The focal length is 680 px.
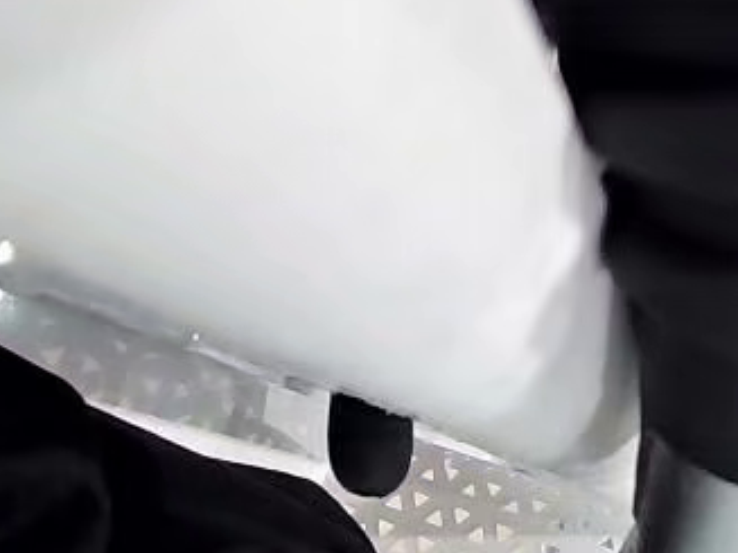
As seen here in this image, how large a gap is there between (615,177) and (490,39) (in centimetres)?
1.9

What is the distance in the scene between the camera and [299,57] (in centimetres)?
4.2

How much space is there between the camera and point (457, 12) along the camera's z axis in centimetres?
4.4

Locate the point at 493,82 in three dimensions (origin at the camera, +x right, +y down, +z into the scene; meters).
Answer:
(0.009, -0.013, 0.048)

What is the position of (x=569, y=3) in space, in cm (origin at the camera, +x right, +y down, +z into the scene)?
(1.4, -1.8, 4.8)

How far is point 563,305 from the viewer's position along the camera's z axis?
66mm

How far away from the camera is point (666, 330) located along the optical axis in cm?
6.0

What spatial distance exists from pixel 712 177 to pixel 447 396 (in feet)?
0.117

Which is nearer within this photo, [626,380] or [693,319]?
[693,319]

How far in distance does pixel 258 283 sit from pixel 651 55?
0.106 ft

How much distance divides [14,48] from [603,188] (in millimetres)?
43

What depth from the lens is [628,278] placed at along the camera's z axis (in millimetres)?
60

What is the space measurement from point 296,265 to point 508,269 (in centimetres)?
1.9

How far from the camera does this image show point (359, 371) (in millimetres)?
66

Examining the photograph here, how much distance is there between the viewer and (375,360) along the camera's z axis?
6.5cm

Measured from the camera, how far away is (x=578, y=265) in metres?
0.064

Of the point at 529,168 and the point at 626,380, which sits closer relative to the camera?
the point at 529,168

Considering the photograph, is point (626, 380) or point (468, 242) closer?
point (468, 242)

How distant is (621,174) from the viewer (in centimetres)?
5.6

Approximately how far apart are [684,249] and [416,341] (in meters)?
0.025

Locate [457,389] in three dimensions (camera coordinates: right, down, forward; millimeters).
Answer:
(9, 12, 72)
